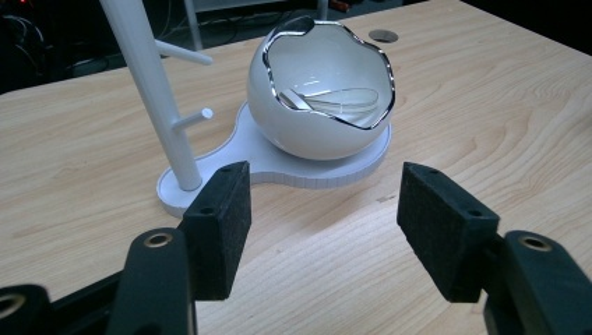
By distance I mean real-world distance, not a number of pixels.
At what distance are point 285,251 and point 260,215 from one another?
0.041 m

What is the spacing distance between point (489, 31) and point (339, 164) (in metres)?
0.445

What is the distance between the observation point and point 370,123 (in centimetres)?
25.4

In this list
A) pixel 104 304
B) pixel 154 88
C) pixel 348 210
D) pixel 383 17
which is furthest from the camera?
pixel 383 17

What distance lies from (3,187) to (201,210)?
325 millimetres

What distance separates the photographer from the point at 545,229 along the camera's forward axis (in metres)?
0.264

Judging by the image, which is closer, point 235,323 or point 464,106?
point 235,323

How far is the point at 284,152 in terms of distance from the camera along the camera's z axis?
299 mm

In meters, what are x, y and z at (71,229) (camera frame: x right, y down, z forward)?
(-0.189, 0.052, 0.253)

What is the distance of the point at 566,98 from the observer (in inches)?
15.57

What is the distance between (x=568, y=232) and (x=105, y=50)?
6.918ft

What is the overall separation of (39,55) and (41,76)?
0.121 meters

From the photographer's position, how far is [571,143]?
1.112 ft

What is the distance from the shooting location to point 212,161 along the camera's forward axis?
0.955 feet

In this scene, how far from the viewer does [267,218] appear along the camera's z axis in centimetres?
26.6

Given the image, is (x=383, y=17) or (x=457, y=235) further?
(x=383, y=17)

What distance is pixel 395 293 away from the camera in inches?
8.84

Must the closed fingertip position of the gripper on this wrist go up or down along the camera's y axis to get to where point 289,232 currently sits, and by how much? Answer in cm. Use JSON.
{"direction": "down", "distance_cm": 4.7}

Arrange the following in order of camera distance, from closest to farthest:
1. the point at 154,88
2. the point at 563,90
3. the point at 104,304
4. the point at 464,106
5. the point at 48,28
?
the point at 104,304
the point at 154,88
the point at 464,106
the point at 563,90
the point at 48,28

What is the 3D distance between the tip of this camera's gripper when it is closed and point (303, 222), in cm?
15.5

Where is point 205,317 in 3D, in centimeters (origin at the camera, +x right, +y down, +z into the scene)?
(-6.3, 10.5, 21.1)

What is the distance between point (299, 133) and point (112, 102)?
269 mm

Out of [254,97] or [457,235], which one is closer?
[457,235]

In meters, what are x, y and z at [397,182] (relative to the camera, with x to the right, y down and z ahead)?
(0.099, 0.014, 0.296)

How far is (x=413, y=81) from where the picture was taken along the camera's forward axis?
0.414 m

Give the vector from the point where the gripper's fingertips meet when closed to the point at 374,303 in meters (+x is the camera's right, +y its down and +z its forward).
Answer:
(0.048, 0.091, 0.106)

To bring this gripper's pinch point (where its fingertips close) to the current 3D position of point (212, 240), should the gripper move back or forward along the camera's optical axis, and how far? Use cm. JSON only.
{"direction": "back", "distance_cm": 4.2}
